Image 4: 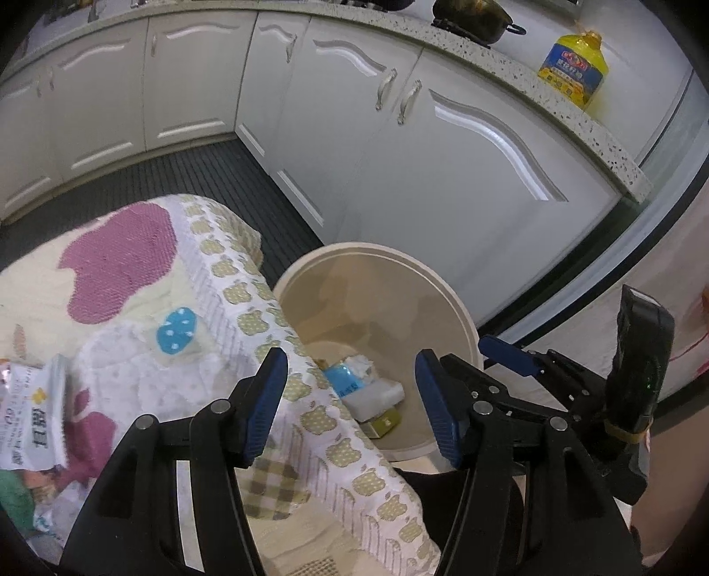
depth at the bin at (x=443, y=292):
37 centimetres
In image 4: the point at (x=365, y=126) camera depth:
56 centimetres
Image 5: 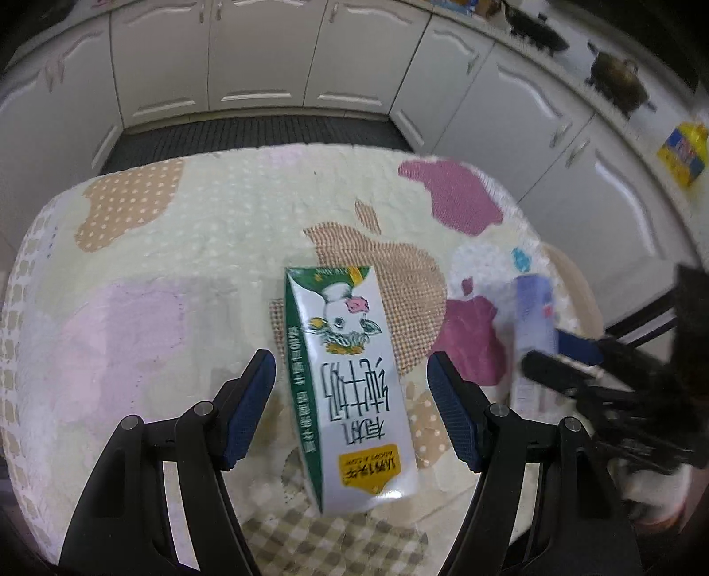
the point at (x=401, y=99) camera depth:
113 centimetres
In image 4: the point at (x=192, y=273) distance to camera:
18 centimetres
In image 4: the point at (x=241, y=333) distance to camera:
17 centimetres
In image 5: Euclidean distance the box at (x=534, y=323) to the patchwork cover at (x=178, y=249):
24 centimetres
